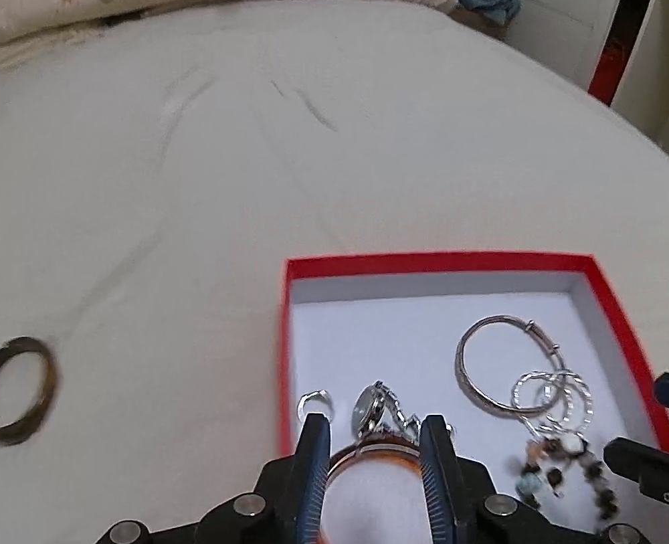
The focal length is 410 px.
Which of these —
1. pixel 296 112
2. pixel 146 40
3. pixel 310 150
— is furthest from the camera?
pixel 146 40

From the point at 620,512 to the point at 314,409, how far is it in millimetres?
183

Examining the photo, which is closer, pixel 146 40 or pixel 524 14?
pixel 146 40

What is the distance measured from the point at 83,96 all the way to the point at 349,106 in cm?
42.5

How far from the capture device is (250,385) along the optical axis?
21.6 centimetres

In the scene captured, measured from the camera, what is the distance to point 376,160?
371mm

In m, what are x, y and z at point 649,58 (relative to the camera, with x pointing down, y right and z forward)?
(-0.776, 1.026, 0.951)

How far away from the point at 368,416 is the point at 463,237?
0.549 ft

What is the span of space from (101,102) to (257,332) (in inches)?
18.87

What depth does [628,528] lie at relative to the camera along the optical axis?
5.2cm

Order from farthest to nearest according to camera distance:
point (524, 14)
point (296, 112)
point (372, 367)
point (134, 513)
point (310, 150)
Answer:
point (524, 14) → point (296, 112) → point (310, 150) → point (372, 367) → point (134, 513)

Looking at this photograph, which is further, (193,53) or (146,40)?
(146,40)

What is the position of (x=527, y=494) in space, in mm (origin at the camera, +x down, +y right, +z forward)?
(112, 98, 170)

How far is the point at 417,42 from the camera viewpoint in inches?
27.07

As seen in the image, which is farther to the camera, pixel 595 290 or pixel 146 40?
pixel 146 40

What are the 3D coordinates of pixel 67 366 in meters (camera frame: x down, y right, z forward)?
(0.053, -0.171, 0.217)

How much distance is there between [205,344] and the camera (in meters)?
0.233

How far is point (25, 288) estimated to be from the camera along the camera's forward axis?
258 mm

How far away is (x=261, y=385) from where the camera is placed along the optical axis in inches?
8.53

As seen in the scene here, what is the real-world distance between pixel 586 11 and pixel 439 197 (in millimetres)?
1311

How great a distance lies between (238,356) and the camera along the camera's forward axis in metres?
0.228

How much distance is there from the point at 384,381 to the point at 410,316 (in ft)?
0.155

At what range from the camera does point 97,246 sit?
0.944ft
